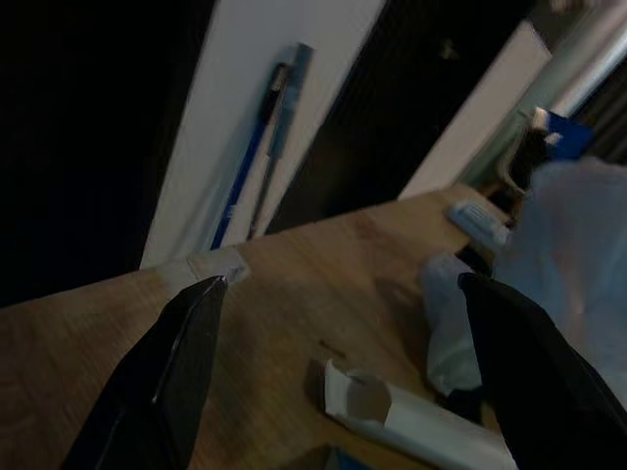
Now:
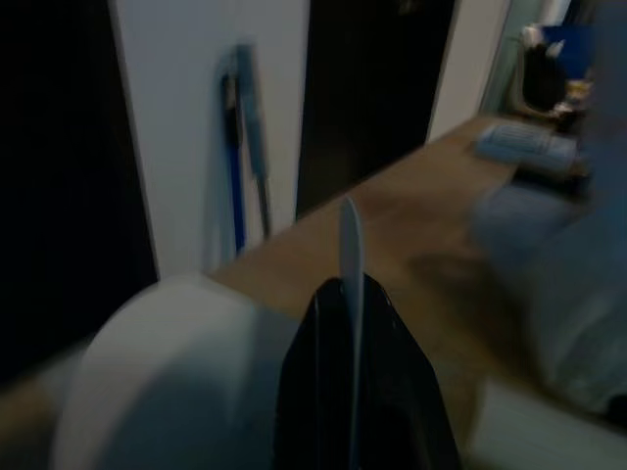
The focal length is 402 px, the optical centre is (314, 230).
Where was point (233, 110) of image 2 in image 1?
[277, 92]
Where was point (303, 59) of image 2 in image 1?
[347, 72]
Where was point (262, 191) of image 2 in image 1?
[269, 167]
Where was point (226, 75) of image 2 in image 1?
[283, 63]
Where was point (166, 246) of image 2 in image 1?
[175, 181]
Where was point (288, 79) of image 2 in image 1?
[329, 84]
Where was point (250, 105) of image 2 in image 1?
[291, 96]
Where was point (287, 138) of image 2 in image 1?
[306, 130]
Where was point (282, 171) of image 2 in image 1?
[290, 155]
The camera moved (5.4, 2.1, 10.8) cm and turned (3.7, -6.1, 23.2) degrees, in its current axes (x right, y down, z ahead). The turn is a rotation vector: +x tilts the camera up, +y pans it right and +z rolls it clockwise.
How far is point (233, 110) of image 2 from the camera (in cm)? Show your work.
Match in image 1: (277, 92)
Lens distortion: small
Corrected for the turn = (277, 92) rotated by (-3.7, 6.1, -23.2) degrees = (274, 137)
Shift in x = 274 − 233 = 41 px
Pixels from centre = 274 − 314 = -40 px
Depth = (focal length × move right − pixels from centre × move ahead) / shift = (402 × 5.4 − (-40) × 10.8) / 41 = (2170.8 − (-432)) / 41 = 2602.8 / 41 = 63.5 cm
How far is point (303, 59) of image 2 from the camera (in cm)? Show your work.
Match in image 1: (347, 72)
Lens distortion: small
Corrected for the turn = (347, 72) rotated by (-3.7, 6.1, -23.2) degrees = (329, 91)
Shift in y = 91 − 59 = 32 px
Pixels from centre = 91 − 230 = -139 px
Depth = (focal length × move down − pixels from centre × move ahead) / shift = (402 × 2.1 − (-139) × 10.8) / 32 = (844.2 − (-1501.2)) / 32 = 2345.4 / 32 = 73.3 cm
